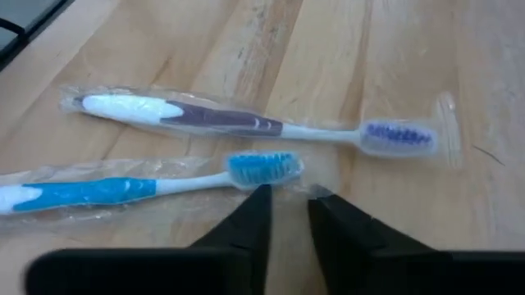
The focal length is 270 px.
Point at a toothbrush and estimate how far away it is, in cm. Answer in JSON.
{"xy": [387, 138], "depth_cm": 11.4}
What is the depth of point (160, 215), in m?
0.114
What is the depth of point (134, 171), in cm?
12.8
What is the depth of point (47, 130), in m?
0.147
